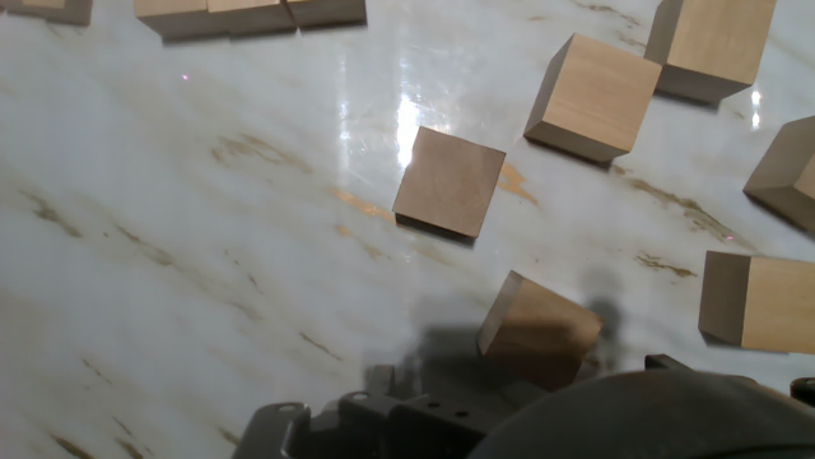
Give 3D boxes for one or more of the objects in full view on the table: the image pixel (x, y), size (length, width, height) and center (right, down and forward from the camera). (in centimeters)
1. wooden block: [592, 102]; [6.5, 6.5, 5.9]; [12.0, -8.5, 39.4] cm

